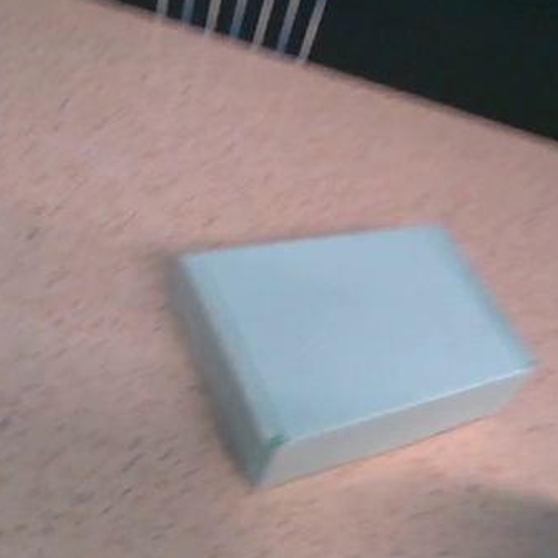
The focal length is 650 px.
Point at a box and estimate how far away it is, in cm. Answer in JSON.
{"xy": [341, 349], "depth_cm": 29.0}
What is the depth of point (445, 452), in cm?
32.9
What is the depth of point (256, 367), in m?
0.271
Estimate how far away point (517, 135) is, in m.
0.550
